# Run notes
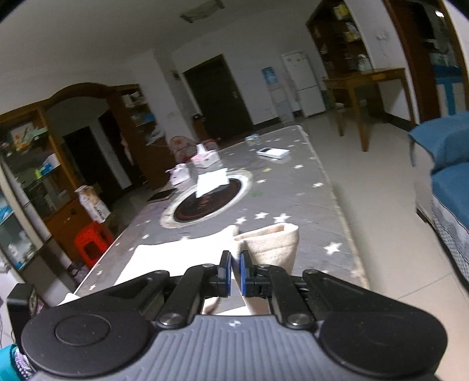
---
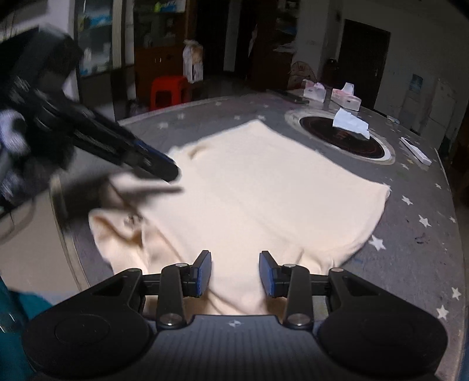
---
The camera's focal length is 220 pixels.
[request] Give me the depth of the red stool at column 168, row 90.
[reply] 1.78 meters.
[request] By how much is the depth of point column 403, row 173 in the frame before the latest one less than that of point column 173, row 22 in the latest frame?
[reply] 0.40 meters.
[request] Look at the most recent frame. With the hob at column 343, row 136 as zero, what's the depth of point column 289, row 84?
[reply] 3.30 meters.
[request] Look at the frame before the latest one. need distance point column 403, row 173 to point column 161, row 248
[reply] 1.81 meters.
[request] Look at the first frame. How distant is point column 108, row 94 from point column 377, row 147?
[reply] 4.23 meters.
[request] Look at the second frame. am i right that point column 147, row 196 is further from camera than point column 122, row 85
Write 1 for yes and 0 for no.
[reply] 0
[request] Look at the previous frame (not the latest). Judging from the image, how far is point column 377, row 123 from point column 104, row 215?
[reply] 3.71 meters.
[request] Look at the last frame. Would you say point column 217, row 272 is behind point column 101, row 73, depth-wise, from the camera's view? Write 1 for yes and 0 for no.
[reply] 0
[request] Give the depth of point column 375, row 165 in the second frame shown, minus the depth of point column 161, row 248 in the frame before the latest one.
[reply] -0.11 meters.
